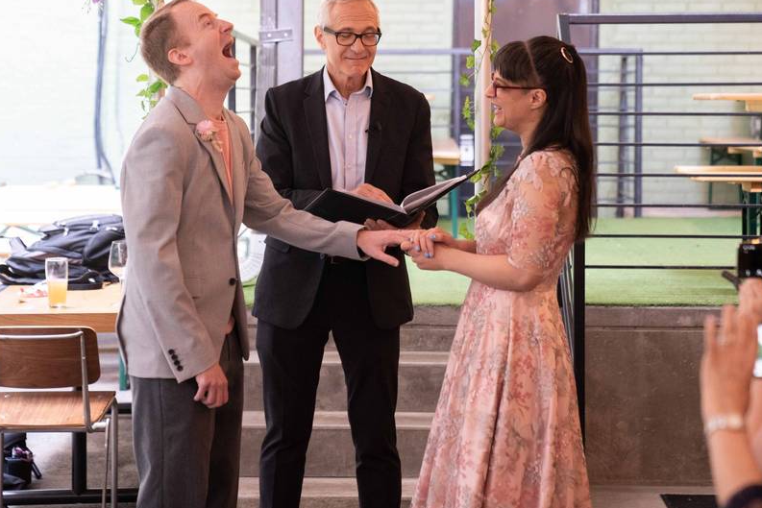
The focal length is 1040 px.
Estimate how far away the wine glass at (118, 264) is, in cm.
401.6
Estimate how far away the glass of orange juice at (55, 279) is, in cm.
399.6
